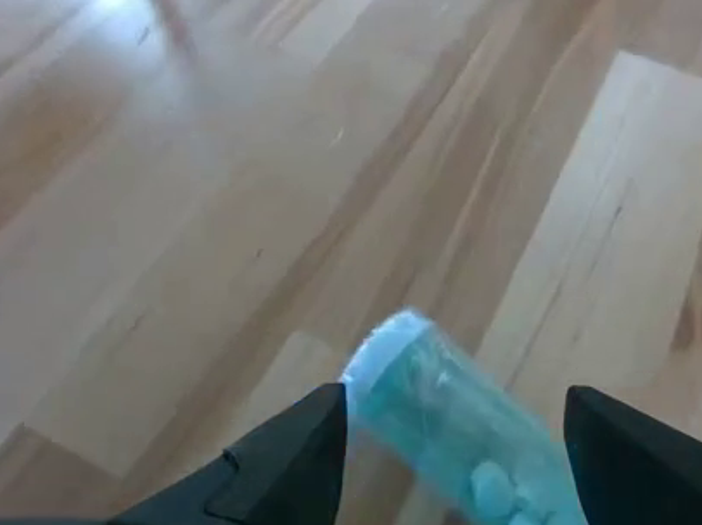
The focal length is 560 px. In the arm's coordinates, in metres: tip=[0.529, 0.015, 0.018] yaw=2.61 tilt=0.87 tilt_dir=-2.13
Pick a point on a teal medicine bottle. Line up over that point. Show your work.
Teal medicine bottle: pixel (467, 453)
Where the gripper would land: (463, 424)
Offset right in the picture ~ 0.001 m
Offset up in the picture ~ -0.005 m
Picture right, in the arm's axes = (cos(yaw), sin(yaw)) = (cos(2.61), sin(2.61)) = (-0.862, 0.507)
Picture up, in the arm's axes = (-sin(yaw), cos(yaw)) = (-0.507, -0.862)
Move = offset right * picture right + offset up * picture up = 0.001 * (-0.862, 0.507) + (-0.005) * (-0.507, -0.862) = (0.002, 0.005) m
Goal = tip + move = (0.529, 0.015) + (0.002, 0.005) = (0.531, 0.020) m
Length of the move = sqrt(0.002**2 + 0.005**2) = 0.005 m
Already lined up (within 0.02 m)? 0.005 < 0.02, so yes
